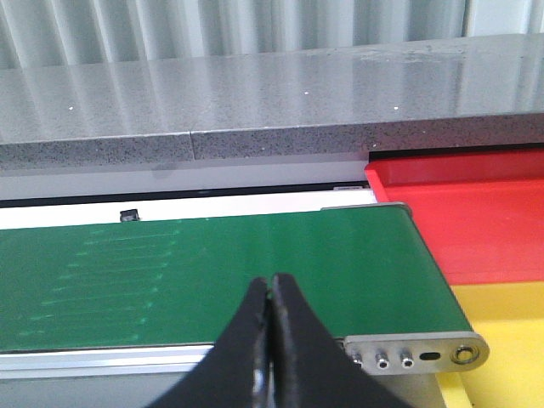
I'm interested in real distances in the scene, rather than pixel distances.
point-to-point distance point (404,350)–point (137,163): 41.2 centimetres
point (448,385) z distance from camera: 25.2 centimetres
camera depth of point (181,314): 27.3 centimetres
